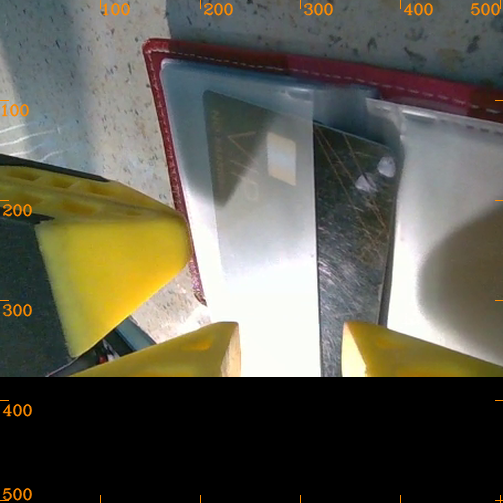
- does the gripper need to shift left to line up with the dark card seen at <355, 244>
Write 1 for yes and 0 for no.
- 0
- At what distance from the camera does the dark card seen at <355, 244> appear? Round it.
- Roughly 0.10 m from the viewpoint.
